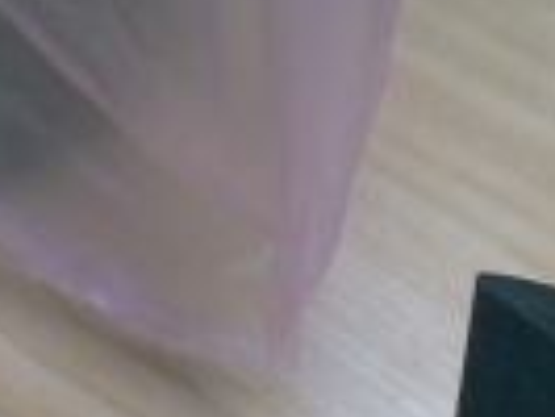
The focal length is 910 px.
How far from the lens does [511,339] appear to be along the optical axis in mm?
96

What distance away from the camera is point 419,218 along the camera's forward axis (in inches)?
8.51

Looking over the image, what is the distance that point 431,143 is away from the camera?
0.232m

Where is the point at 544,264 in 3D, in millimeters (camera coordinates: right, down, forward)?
(55, 13, 211)

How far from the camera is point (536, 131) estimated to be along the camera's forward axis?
23.8 centimetres

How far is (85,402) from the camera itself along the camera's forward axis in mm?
174

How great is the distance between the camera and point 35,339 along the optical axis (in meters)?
0.182

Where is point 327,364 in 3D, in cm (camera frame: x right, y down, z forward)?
(0.9, 3.1, 18.7)

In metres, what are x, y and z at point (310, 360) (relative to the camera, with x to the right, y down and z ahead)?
(0.006, 0.031, 0.187)

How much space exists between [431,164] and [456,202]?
12 millimetres

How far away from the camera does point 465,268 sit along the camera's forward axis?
0.208 m

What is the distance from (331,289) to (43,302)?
2.41 inches

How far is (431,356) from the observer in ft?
0.627

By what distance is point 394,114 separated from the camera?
0.238m
